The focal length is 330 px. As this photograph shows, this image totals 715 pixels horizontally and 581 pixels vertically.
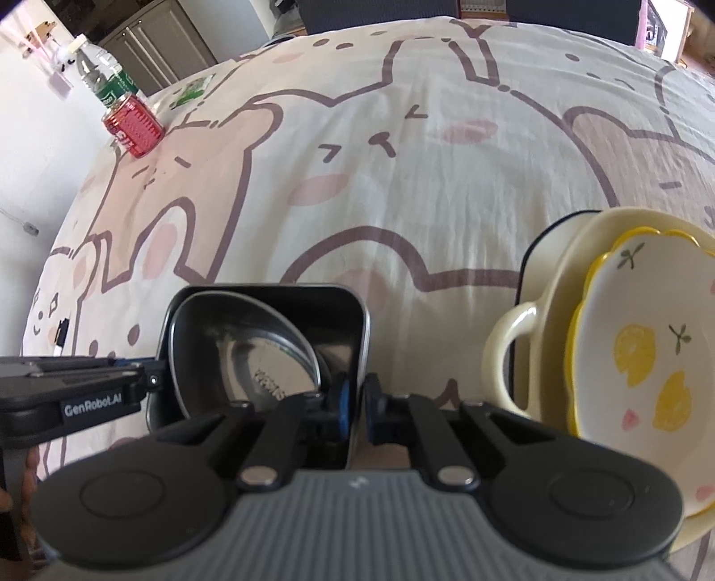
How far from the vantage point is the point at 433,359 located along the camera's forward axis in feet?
0.629

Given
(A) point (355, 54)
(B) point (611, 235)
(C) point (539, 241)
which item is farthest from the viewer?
(A) point (355, 54)

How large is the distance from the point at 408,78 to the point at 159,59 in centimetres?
244.9

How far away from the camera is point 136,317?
0.870ft

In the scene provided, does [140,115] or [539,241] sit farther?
[140,115]

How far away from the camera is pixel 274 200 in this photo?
0.878 feet

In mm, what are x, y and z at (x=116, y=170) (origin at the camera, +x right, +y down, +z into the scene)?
(-384, -213, 396)

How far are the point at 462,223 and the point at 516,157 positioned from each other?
0.269 feet

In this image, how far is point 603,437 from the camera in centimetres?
12.3

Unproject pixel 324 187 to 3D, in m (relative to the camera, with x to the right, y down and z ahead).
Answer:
(-0.027, -0.094, 0.258)

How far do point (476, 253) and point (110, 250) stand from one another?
396mm

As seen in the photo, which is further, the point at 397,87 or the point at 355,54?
the point at 355,54

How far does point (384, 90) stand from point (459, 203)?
0.167 m

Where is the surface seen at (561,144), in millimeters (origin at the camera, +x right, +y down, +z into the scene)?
(174, -136, 221)

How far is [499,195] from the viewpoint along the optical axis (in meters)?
0.219

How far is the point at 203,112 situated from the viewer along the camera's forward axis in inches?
14.61

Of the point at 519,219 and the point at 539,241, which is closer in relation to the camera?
the point at 539,241

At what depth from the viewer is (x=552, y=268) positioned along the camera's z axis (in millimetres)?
147

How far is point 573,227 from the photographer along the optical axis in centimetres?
15.3

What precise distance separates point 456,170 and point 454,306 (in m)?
0.112

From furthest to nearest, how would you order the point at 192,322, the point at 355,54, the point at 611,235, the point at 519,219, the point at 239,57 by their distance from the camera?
the point at 239,57 > the point at 355,54 > the point at 519,219 > the point at 192,322 > the point at 611,235

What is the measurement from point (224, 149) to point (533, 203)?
1.020ft

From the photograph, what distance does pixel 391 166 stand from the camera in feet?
0.821
